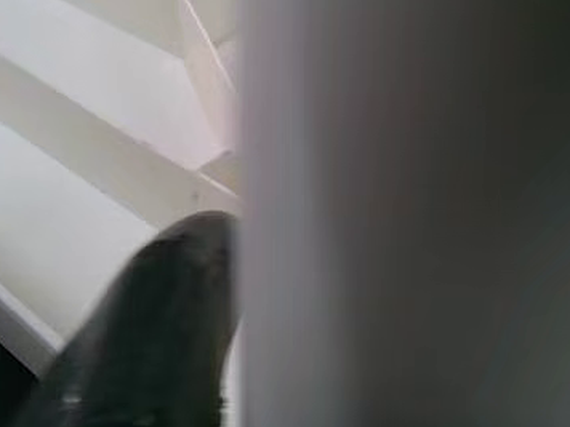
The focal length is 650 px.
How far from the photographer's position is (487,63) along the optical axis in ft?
0.315

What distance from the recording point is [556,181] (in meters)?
0.094

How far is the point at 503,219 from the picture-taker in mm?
98

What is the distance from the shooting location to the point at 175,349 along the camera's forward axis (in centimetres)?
6.9

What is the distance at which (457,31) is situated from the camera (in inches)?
3.85

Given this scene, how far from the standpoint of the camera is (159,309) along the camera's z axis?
0.071 metres

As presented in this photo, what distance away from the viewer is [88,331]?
6.8cm

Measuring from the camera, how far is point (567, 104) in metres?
0.087
